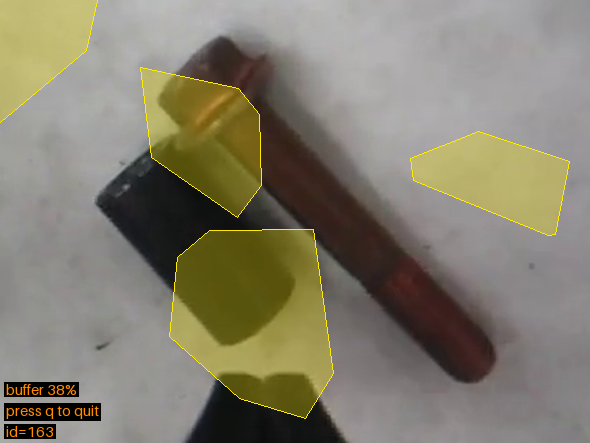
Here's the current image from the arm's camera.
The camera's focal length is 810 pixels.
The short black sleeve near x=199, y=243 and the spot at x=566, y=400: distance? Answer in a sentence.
The direct distance between the short black sleeve near x=199, y=243 and the spot at x=566, y=400 works out to 75 mm.
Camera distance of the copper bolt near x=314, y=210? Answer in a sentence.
From the viewpoint of this photo, the copper bolt near x=314, y=210 is 133 mm away.
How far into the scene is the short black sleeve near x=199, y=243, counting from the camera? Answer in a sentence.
The short black sleeve near x=199, y=243 lies at roughly 135 mm from the camera.
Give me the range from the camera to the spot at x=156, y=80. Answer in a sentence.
In this image, the depth of the spot at x=156, y=80 is roughly 139 mm.
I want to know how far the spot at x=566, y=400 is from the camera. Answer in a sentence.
The spot at x=566, y=400 sits 155 mm from the camera.
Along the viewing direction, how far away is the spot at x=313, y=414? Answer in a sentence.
From the viewpoint of this photo, the spot at x=313, y=414 is 102 mm away.
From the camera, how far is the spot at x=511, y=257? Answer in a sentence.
The distance from the camera to the spot at x=511, y=257 is 143 mm.
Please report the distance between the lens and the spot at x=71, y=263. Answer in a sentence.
The spot at x=71, y=263 appears at a camera distance of 160 mm.
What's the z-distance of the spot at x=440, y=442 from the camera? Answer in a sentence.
The spot at x=440, y=442 has a depth from the camera of 164 mm.
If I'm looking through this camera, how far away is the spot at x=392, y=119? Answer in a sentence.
In this image, the depth of the spot at x=392, y=119 is roughly 135 mm.
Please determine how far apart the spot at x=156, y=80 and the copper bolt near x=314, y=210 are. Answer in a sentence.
The direct distance between the spot at x=156, y=80 and the copper bolt near x=314, y=210 works out to 36 mm.
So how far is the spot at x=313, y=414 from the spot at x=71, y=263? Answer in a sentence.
The distance separating the spot at x=313, y=414 and the spot at x=71, y=263 is roughly 76 mm.
